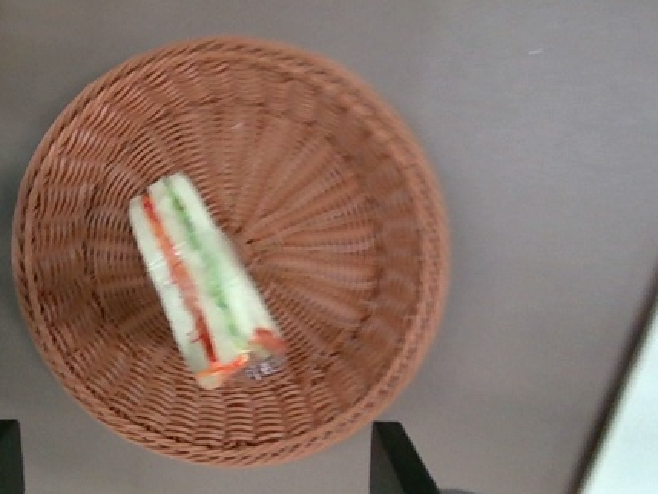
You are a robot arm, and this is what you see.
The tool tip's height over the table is 29.0 cm.
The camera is 44.0 cm above the table.
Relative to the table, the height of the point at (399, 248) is 3.6 cm.
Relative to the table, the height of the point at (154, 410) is 3.5 cm.
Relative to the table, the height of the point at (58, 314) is 3.9 cm.
